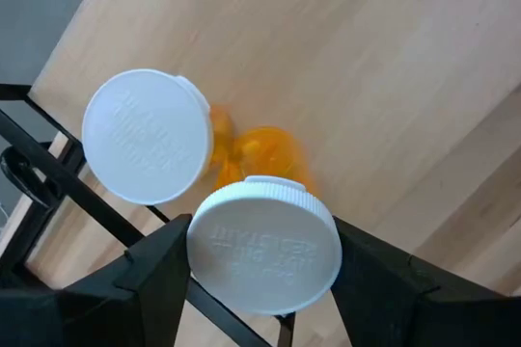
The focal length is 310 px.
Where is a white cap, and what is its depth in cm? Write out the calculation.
Position in the image: (147, 128)
Edges: (147, 69), (147, 203)
Apparent size = 203 - 69 = 134 px
Actual size ≈ 4.3 cm
Depth = focal length · actual size / apparent size = 310 · 4.3 / 134 = 9.9 cm
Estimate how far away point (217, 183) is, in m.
0.171
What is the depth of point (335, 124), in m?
0.157
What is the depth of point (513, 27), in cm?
13.5
